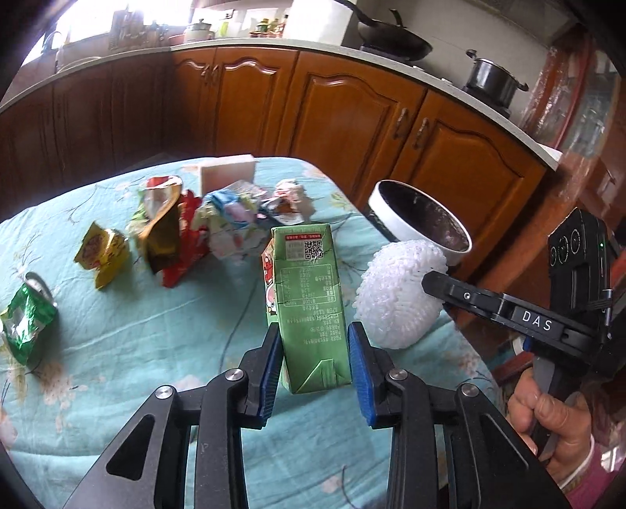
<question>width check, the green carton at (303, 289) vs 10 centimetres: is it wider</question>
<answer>No.</answer>
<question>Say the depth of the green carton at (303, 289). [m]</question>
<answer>Approximately 0.118 metres.</answer>
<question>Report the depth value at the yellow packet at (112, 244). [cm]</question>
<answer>Approximately 17.2 centimetres.</answer>
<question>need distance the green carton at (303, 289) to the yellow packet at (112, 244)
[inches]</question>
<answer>Approximately 7.8 inches.</answer>
